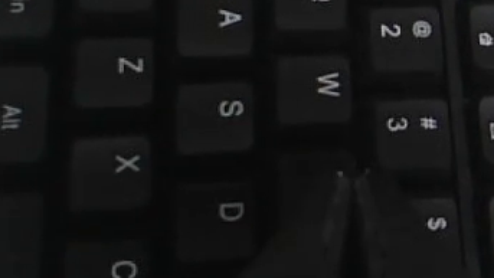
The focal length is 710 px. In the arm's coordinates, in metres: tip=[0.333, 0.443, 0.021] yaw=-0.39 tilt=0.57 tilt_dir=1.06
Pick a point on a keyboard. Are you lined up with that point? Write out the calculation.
Keyboard: at (226, 18)
Spot straight below the gripper: (343, 256)
Offset right in the picture ≈ -0.024 m
Offset up in the picture ≈ 0.045 m
Picture right, in the arm's axes = (cos(yaw), sin(yaw)) = (cos(-0.39), sin(-0.39)) = (0.925, -0.380)
Picture up, in the arm's axes = (-sin(yaw), cos(yaw)) = (0.380, 0.925)
Move = offset right × picture right + offset up × picture up = -0.024 × (0.925, -0.380) + 0.045 × (0.380, 0.925) = (-0.005, 0.051) m
Goal = tip + move = (0.333, 0.443) + (-0.005, 0.051) = (0.328, 0.494) m
Length of the move = √((-0.005)² + 0.051²) = 0.051 m
Lined up (within 0.02 m)? 0.051 ≥ 0.02, so no
